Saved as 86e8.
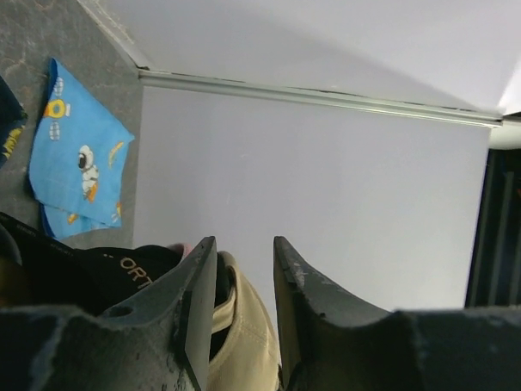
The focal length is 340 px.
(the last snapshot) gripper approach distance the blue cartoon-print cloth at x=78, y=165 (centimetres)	23.7
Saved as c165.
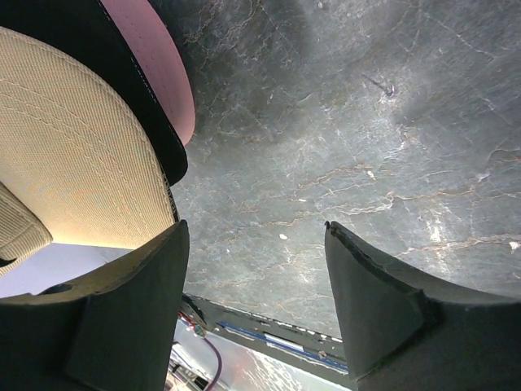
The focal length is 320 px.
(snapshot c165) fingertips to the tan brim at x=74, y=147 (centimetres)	8.6
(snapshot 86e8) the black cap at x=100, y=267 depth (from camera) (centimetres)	22.1
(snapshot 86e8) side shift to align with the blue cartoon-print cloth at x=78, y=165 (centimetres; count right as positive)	-22.2
